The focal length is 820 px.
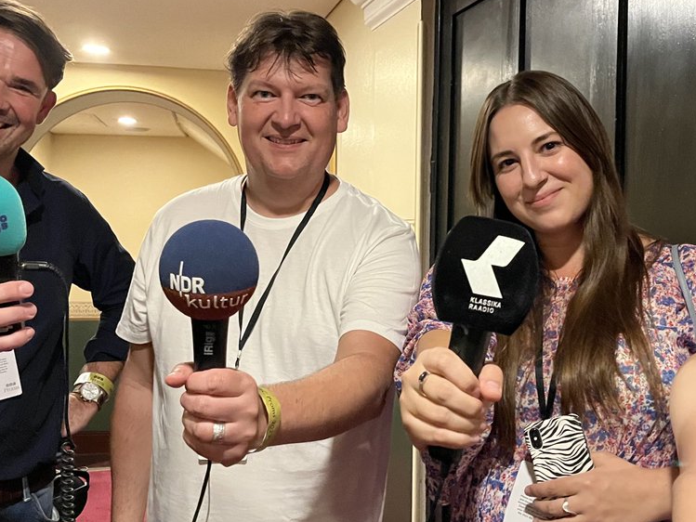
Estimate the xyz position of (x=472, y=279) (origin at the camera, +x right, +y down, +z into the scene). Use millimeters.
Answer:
(153, 22, 1001)

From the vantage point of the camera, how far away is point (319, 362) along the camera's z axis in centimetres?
146

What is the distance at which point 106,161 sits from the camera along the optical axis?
11380 mm

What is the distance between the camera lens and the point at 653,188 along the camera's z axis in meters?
2.00

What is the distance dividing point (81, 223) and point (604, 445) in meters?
1.30

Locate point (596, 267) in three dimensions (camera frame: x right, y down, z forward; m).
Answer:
(0.40, 0.01, 1.32)

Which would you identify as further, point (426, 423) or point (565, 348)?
point (565, 348)

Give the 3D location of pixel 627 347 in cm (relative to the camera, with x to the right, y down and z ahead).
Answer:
(43, 13, 123)

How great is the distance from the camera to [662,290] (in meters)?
1.28

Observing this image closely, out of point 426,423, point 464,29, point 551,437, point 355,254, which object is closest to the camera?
point 426,423

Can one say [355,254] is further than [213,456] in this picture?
Yes

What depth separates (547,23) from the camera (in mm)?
2532

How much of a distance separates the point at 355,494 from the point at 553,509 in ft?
1.37

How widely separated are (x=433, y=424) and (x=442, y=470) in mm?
145

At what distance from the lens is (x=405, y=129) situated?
3.61 meters

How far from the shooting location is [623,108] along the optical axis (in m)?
2.12

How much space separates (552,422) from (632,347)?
6.6 inches

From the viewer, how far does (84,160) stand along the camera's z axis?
11.3 meters

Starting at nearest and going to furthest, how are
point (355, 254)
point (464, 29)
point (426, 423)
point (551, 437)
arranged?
point (426, 423) → point (551, 437) → point (355, 254) → point (464, 29)

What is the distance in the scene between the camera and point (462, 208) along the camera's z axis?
313cm

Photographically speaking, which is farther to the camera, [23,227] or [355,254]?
[355,254]

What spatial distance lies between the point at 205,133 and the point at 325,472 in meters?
5.98

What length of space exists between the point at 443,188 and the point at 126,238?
8.60 m
